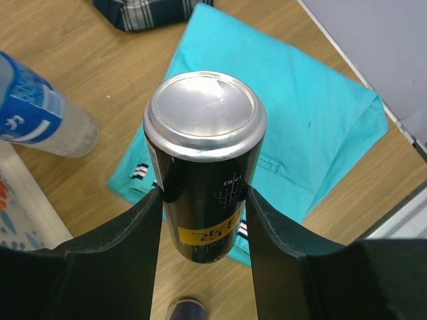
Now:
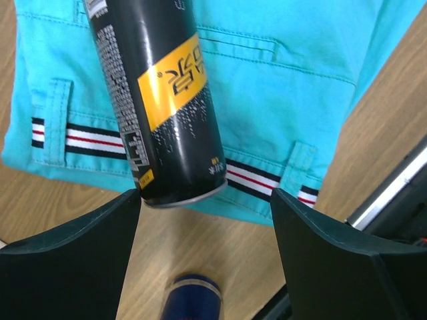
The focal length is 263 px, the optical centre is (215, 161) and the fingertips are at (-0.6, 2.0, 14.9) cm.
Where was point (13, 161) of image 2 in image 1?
[114, 184]
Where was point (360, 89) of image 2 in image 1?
[317, 199]
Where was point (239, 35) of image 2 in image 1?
[262, 154]
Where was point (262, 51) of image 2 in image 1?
[271, 165]
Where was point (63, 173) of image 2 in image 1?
[138, 199]
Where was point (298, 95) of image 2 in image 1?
[285, 193]
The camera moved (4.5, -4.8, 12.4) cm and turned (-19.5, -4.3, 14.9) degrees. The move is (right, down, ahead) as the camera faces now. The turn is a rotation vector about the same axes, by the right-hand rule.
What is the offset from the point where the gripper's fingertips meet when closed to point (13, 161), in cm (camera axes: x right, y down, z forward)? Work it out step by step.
Match in image 1: (114, 184)
Lens distortion: small
Without the rotation = (114, 184) rotated by (19.5, 4.3, -14.9) degrees = (132, 117)
Parallax in x = 132 - 13 = 119 px
Pixels from centre = 132 - 215 = -83 px
Depth = (focal length * move right - pixels from centre * move ahead) / parallax = (263 * 4.5 - (-83) * 12.4) / 119 = (1183.5 - (-1029.2)) / 119 = 2212.7 / 119 = 18.6 cm
Right of the camera ~ -14.5 cm
Down from the camera ~ 0.0 cm
Offset = (right, down, depth) - fingertips = (-14.5, 0.0, 18.6) - (-0.6, 2.0, 14.9) = (-13.9, -2.0, 3.7) cm
Would closing now pinch that exact spot? no
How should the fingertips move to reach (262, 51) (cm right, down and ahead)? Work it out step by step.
Match in image 1: (271, 165)
Lens distortion: small
Without the rotation = (271, 165) rotated by (19.5, 4.3, -14.9) degrees = (283, 53)
Parallax in x = 283 - 262 = 21 px
Pixels from centre = 283 - 215 = 68 px
Depth = (focal length * move right - pixels from centre * move ahead) / parallax = (263 * 4.5 - 68 * 12.4) / 21 = (1183.5 - 843.2) / 21 = 340.3 / 21 = 16.2 cm
Right of the camera = (x - centre x) * depth / focal length = (262 - 215) * 16.2 / 263 = 2.9 cm
Down from the camera = (y - centre y) * depth / focal length = (51 - 161) * 16.2 / 263 = -6.8 cm
Offset = (right, down, depth) - fingertips = (2.9, -6.8, 16.2) - (-0.6, 2.0, 14.9) = (3.5, -8.8, 1.3) cm
Would closing now pinch that exact spot? no
